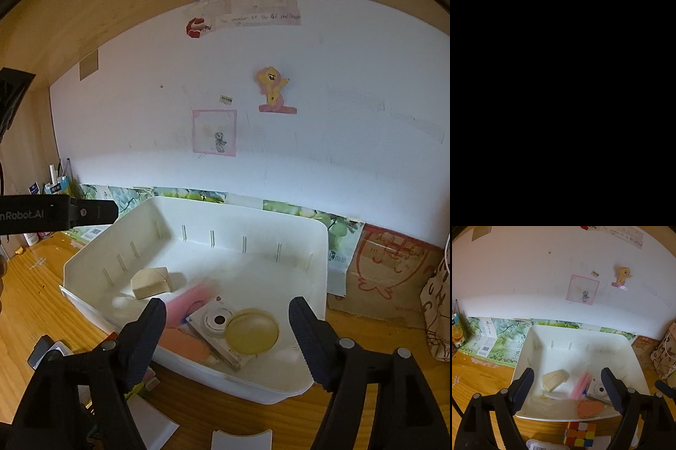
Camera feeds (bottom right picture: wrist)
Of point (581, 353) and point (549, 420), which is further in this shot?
point (581, 353)

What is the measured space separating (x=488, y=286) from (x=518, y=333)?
0.19 meters

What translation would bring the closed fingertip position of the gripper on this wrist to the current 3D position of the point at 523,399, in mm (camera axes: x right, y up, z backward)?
(-40, -16, 51)

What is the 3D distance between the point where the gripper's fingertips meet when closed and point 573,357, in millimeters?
215

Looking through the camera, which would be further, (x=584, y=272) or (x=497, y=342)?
(x=497, y=342)

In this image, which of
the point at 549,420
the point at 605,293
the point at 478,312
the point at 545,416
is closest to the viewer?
the point at 549,420

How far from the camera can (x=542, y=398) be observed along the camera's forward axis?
229mm

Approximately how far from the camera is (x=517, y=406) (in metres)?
0.07

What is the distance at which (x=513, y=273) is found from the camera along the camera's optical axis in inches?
8.32

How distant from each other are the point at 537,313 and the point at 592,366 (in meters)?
0.23

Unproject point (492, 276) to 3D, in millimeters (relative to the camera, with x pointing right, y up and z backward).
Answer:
(-203, 174, -209)

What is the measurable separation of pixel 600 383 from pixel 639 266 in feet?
1.10

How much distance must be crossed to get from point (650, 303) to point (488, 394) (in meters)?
0.55

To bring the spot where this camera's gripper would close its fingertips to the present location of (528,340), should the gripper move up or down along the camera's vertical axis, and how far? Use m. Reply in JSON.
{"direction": "up", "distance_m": 0.031}

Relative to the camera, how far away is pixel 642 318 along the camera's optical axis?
10.86 inches

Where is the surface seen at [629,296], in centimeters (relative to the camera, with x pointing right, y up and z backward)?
(18.0, 11.8, -23.6)

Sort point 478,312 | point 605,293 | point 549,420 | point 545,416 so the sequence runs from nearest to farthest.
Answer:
point 549,420
point 545,416
point 605,293
point 478,312

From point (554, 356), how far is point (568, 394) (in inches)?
5.25

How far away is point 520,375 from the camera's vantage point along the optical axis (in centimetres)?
21.0

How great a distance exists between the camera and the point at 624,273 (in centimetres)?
18.8

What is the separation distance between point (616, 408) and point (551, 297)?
10.42 inches

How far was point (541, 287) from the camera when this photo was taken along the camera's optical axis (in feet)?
0.79

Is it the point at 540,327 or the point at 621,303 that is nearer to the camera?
the point at 621,303

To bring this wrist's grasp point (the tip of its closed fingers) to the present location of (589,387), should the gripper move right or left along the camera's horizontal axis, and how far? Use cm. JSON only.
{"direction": "right", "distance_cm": 6.3}

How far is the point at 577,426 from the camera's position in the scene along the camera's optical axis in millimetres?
147

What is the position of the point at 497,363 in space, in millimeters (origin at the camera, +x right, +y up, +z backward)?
(-215, -80, -283)

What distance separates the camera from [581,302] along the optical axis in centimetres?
26.6
